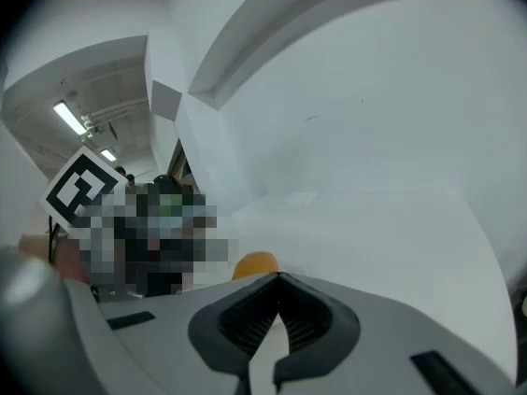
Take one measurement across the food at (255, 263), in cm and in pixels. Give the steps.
Actual span ≈ 6.6 cm
Edges: (234, 268), (276, 260)
Apparent span = √((276 - 234)² + (268 - 260)²) = 43 px
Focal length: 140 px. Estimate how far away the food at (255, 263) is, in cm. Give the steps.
Distance = focal length · actual span / apparent span = 140 · 6.6 / 43 = 21.5 cm
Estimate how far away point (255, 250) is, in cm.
34.1
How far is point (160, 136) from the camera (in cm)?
198.1
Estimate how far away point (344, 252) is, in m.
0.252
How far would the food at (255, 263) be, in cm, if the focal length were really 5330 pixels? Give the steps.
Distance = focal length · actual span / apparent span = 5330 · 6.6 / 43 = 818.1 cm
